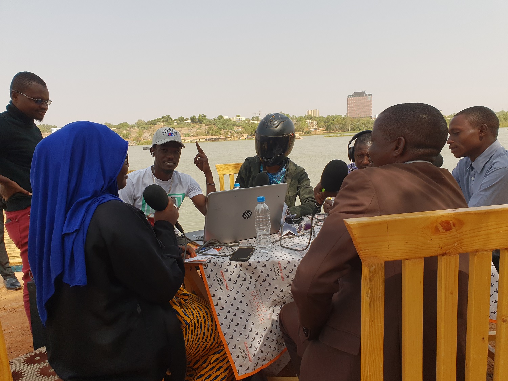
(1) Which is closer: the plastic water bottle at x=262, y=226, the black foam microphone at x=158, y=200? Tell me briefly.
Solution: The black foam microphone, I think.
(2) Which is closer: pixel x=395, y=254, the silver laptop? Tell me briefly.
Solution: Pixel x=395, y=254, I think.
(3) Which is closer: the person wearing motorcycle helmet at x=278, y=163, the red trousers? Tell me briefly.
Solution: The red trousers, I think.
